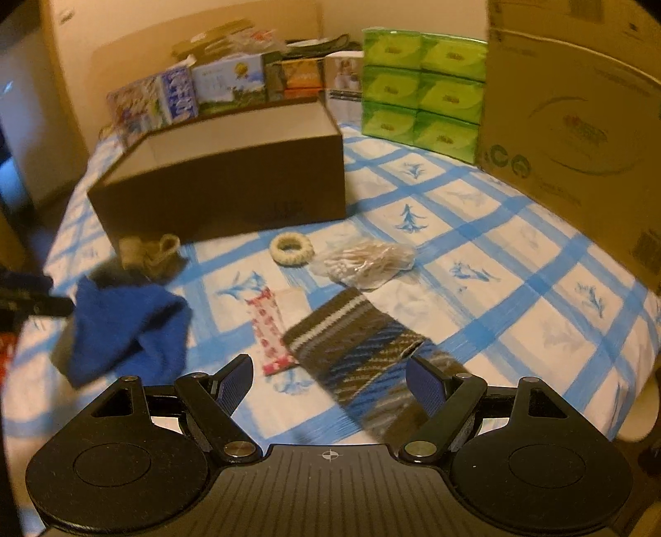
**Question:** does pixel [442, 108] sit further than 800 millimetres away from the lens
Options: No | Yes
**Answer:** No

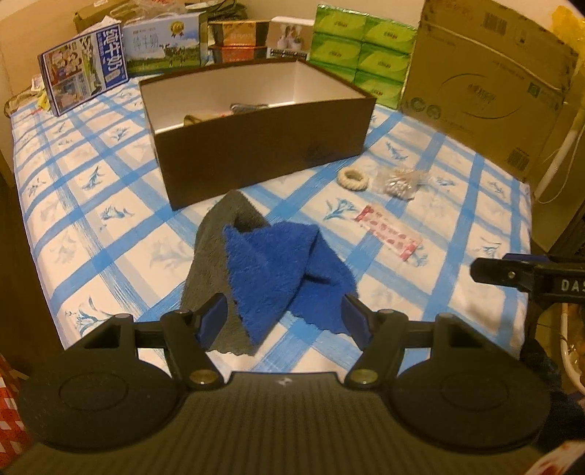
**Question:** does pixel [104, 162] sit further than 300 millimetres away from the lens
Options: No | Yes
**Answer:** Yes

